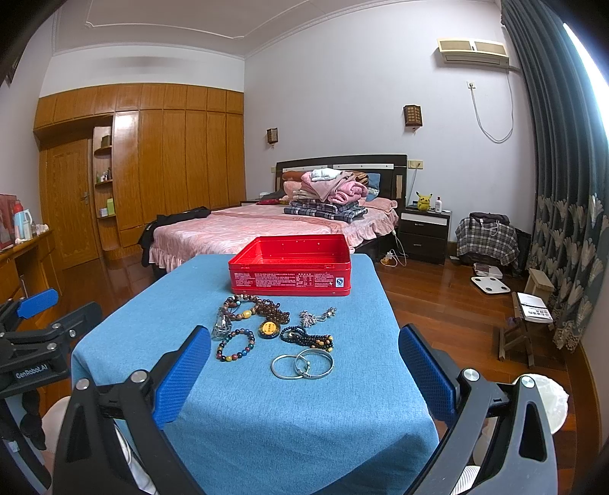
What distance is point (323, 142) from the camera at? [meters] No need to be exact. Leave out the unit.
2.8

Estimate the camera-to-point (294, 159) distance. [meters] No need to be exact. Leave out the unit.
3.2

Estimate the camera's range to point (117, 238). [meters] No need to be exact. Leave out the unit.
2.5

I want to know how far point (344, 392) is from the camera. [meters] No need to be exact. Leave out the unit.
0.2

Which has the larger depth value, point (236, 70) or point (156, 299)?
point (236, 70)

